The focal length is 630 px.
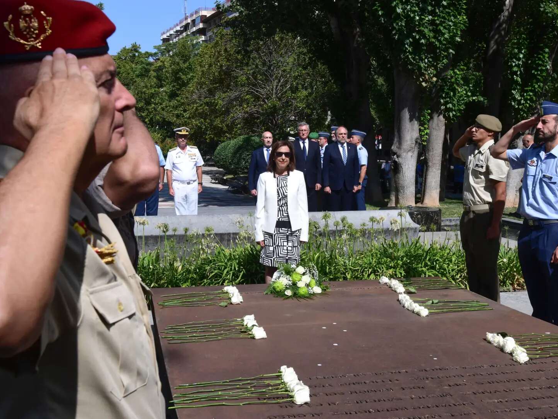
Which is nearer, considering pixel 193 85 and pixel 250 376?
pixel 250 376

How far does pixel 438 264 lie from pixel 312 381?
565 cm

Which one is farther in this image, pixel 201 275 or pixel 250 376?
pixel 201 275

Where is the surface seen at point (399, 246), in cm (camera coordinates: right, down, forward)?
(169, 52, 888)

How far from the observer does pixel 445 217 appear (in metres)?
16.5

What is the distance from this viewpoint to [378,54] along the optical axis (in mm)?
18189

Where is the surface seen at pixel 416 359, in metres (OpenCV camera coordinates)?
(0.71, 0.78, 3.30)

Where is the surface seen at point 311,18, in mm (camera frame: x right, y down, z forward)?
(994, -5871, 19478)

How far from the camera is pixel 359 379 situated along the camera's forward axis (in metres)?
3.00

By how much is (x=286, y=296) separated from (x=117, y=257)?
3.55m

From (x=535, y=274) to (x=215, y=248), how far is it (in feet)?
13.7

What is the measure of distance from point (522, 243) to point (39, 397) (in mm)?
5496

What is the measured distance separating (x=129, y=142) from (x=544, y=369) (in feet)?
8.39

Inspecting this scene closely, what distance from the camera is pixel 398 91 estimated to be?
56.9 ft

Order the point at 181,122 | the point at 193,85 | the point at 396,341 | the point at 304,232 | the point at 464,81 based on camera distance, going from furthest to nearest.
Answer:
the point at 181,122 > the point at 193,85 > the point at 464,81 > the point at 304,232 > the point at 396,341

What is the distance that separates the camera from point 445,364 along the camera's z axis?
10.6ft

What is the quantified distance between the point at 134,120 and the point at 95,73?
0.41 meters

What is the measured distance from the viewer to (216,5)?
2018 centimetres

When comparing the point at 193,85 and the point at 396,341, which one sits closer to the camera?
the point at 396,341

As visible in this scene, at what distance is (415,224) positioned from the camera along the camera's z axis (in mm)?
9388

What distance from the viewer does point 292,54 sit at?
99.1ft

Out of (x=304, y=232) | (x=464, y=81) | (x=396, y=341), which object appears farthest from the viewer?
(x=464, y=81)

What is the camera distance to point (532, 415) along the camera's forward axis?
267 cm
